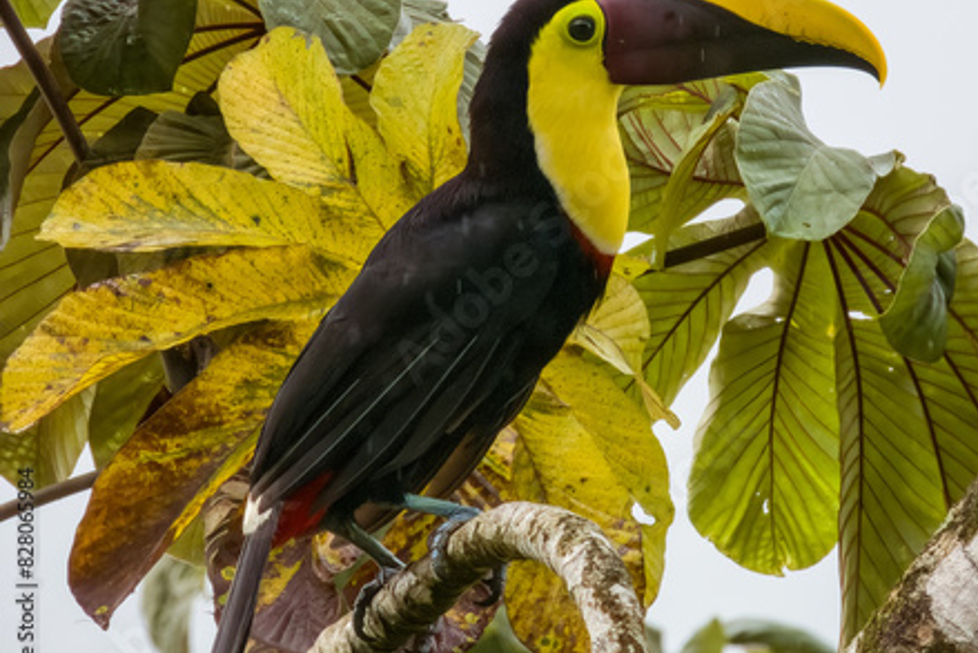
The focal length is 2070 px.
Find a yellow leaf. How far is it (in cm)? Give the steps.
Position in the image: (199, 210)
Endpoints: (56, 206), (377, 228)
Size in the image = √((377 - 56)² + (228 - 206)²) = 322 px
Actual size ≈ 16.8 cm
Depth = focal length × actual size / size in the image = 2070 × 16.8 / 322 = 108.0 cm
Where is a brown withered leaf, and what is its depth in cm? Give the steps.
Position in the image: (177, 466)
Endpoints: (74, 596), (286, 324)
Size in the image = √((286 - 74)² + (596 - 324)²) = 345 px
Actual size ≈ 18.3 cm
Depth = focal length × actual size / size in the image = 2070 × 18.3 / 345 = 109.8 cm
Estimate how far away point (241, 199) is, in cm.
109.2
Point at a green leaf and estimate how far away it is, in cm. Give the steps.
Position in the image: (774, 424)
Endpoints: (756, 567), (791, 246)
Size in the image = √((791 - 756)² + (567 - 246)²) = 323 px
Actual size ≈ 20.6 cm
Depth = focal length × actual size / size in the image = 2070 × 20.6 / 323 = 132.0 cm
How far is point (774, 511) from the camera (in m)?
1.337
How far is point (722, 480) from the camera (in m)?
1.327
